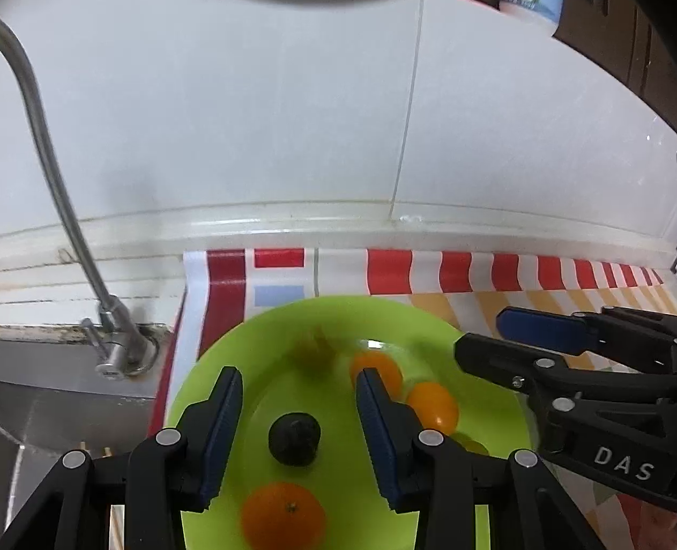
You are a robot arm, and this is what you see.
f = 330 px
[request] How much farther into the scene does the blurred green fruit at pixel (314,354) lie than the dark fruit at pixel (295,437)? Round it. Say it as you would aloud.
[reply] Seven centimetres.
[request] How much farther into the scene does the lime green plate at pixel (281,325) lie than the tangerine at pixel (283,521)? Round it. Say it as you would aloud.
[reply] Eleven centimetres.
[request] How much farther into the scene does pixel (525,137) lie than the steel faucet at pixel (51,179)? Round it. Say it as you would aloud.
[reply] Fourteen centimetres.
[request] How much farther into the scene does pixel (507,135) lie than pixel (354,74)? Round it. Say it as you would aloud.
[reply] Five centimetres.
[request] Out of pixel (319,526) and pixel (19,319), which is closer in?
[reply] Pixel (319,526).
[request] Compare the depth of pixel (543,380) and pixel (391,41); which is closer to the camera?
[reply] Pixel (543,380).
[request] Find the real distance, not the image one, between the lime green plate at pixel (281,325) and the steel faucet at pixel (51,179). Round it. Say it as you would aloud.
[reply] Seventeen centimetres.
[request] Length of the straight line joining the blurred green fruit at pixel (314,354) and the tangerine at pixel (283,521)? Round it. Say it as you would aloud.
[reply] Twelve centimetres.
